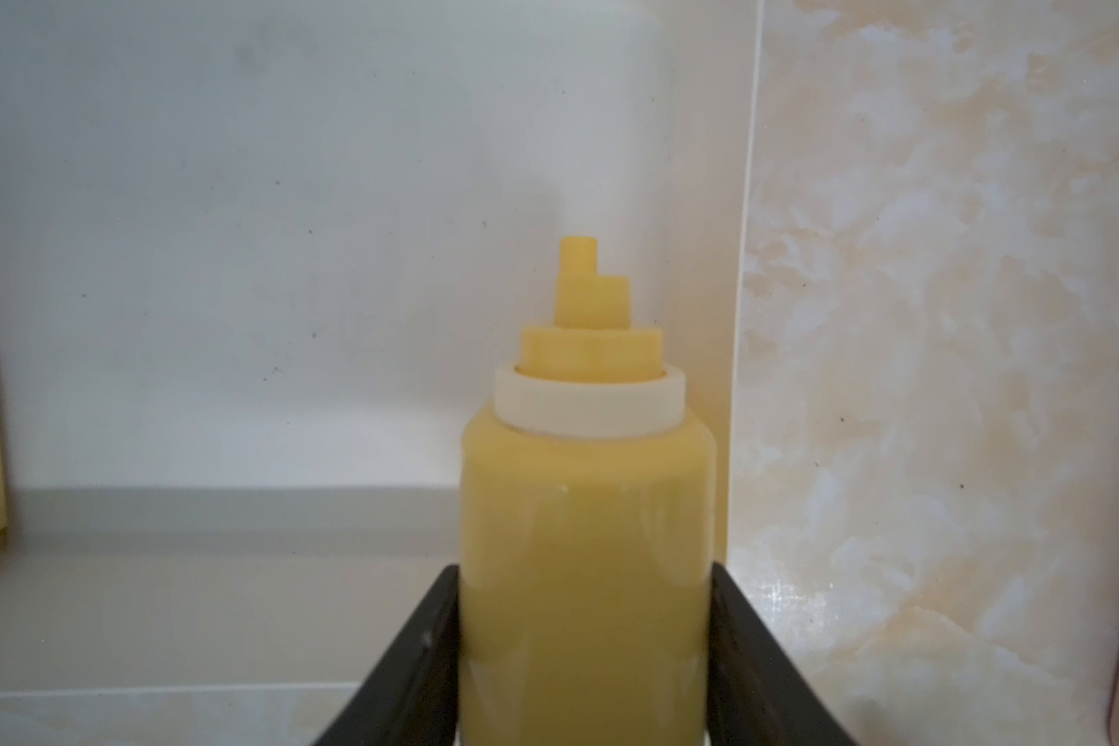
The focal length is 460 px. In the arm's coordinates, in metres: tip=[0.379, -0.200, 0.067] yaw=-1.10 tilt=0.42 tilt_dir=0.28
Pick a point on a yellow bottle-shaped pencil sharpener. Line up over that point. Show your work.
Yellow bottle-shaped pencil sharpener: at (585, 536)
Spot straight below the gripper: (586, 592)
Gap right in the picture: about -0.002 m
Gap up in the picture: about 0.026 m
Picture right, in the arm's axes = (cos(yaw), sin(yaw)) = (cos(-1.10), sin(-1.10)) = (0.454, -0.891)
Picture up, in the arm's axes = (-sin(yaw), cos(yaw)) = (0.891, 0.454)
Move = gap right * picture right + gap up * picture up = -0.002 * (0.454, -0.891) + 0.026 * (0.891, 0.454) = (0.022, 0.014) m
Target = tip + move = (0.379, -0.200) + (0.022, 0.014) = (0.401, -0.186) m
Length of the move = sqrt(0.022^2 + 0.014^2) = 0.026 m
Lined up before the move (within 0.02 m)? 0.026 >= 0.02, so no
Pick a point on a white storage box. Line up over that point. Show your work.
White storage box: at (290, 181)
Spot straight below the gripper: (586, 592)
Gap right in the picture: about -0.082 m
Gap up in the picture: about 0.091 m
Picture right, in the arm's axes = (cos(yaw), sin(yaw)) = (cos(-1.10), sin(-1.10)) = (0.454, -0.891)
Picture up, in the arm's axes = (-sin(yaw), cos(yaw)) = (0.891, 0.454)
Move = gap right * picture right + gap up * picture up = -0.082 * (0.454, -0.891) + 0.091 * (0.891, 0.454) = (0.044, 0.114) m
Target = tip + move = (0.379, -0.200) + (0.044, 0.114) = (0.423, -0.086) m
Length of the move = sqrt(0.044^2 + 0.114^2) = 0.122 m
Lined up before the move (within 0.02 m)? 0.122 >= 0.02, so no
